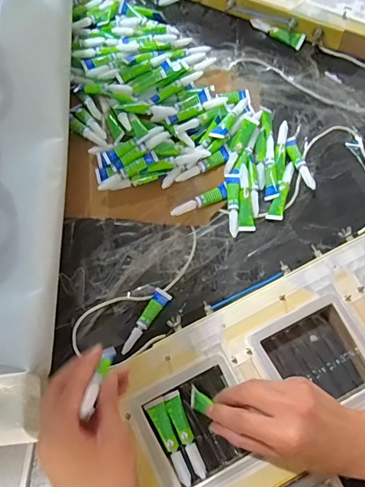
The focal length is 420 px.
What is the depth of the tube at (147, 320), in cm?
46.9
